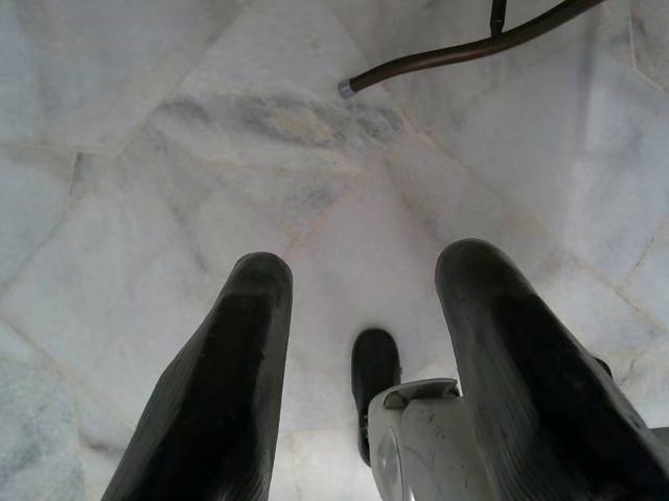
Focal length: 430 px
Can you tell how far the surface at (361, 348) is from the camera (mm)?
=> Close to 620 millimetres.
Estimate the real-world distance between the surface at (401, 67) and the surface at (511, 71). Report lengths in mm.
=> Straight line: 211 millimetres.
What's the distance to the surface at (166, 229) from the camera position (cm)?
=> Approximately 65.9 centimetres.
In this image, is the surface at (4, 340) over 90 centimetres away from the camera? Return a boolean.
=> False
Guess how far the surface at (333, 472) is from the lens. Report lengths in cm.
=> It's 62.0 centimetres away.
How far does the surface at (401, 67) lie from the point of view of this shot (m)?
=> Around 0.577 metres.
